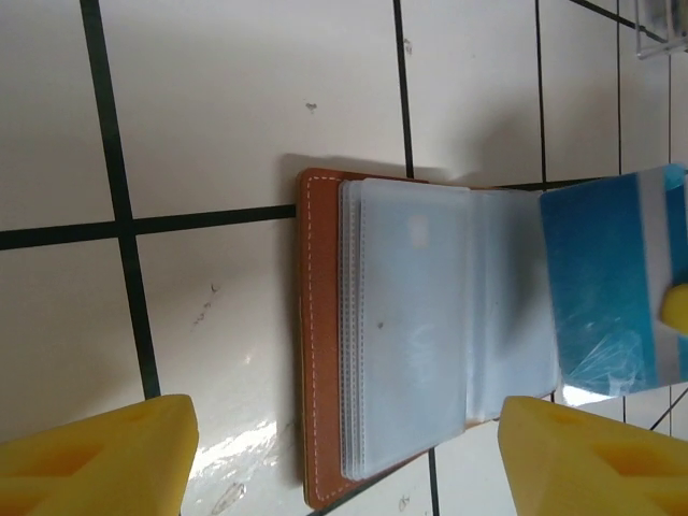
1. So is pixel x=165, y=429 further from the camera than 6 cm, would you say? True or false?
true
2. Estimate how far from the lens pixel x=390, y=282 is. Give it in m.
0.140 m
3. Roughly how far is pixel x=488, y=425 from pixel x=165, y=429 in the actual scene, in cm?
16.2 cm
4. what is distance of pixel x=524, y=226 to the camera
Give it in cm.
19.0 cm
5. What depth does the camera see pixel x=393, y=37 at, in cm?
15.2 cm
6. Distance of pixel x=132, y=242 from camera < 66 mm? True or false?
false
